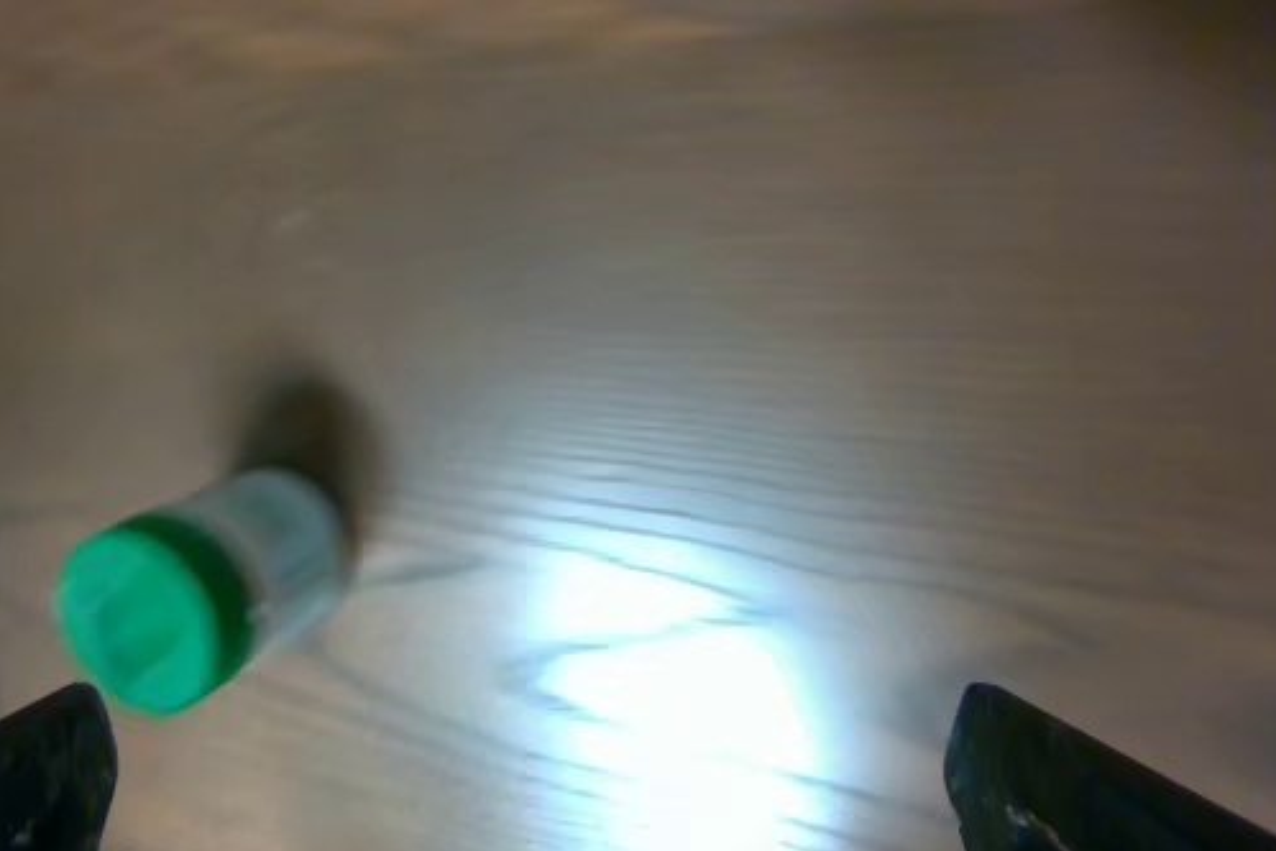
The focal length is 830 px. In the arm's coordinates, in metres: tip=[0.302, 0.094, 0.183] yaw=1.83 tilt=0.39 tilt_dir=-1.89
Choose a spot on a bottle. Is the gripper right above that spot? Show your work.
Bottle: pixel (205, 578)
Where the gripper would land: (717, 443)
Offset right in the image ≈ -0.149 m
Offset up in the image ≈ -0.040 m
Image right, in the arm's axes = (cos(yaw), sin(yaw)) = (cos(1.83), sin(1.83)) = (-0.256, 0.967)
Image up, in the arm's axes = (-sin(yaw), cos(yaw)) = (-0.967, -0.256)
Move = offset right × image right + offset up × image up = -0.149 × (-0.256, 0.967) + (-0.040) × (-0.967, -0.256) = (0.077, -0.134) m
Goal = tip + move = (0.302, 0.094) + (0.077, -0.134) = (0.379, -0.040) m
Length of the move = √(0.077² + (-0.134)²) = 0.155 m
Lined up (within 0.02 m)? 0.155 ≥ 0.02, so no
